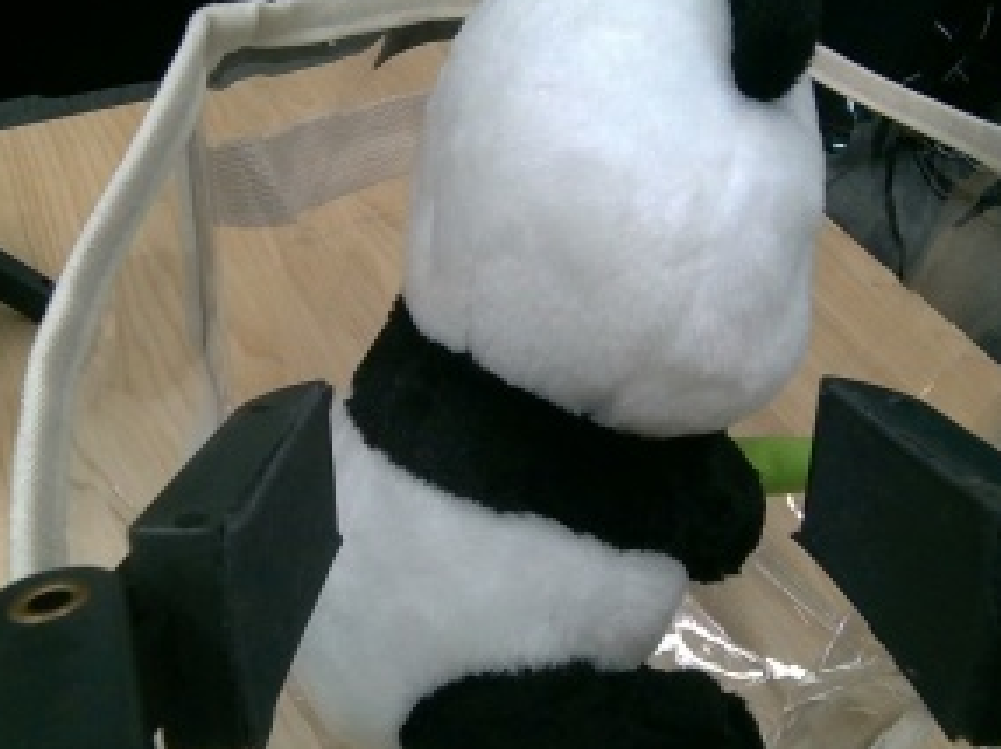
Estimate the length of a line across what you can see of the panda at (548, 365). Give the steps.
Real size ≈ 9.9 cm
Endpoints: (367, 351), (779, 385)
Apparent size = √((779 − 367)² + (385 − 351)²) = 413 px
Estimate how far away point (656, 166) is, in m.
0.14
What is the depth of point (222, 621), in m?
0.07
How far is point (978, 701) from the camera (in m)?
0.07
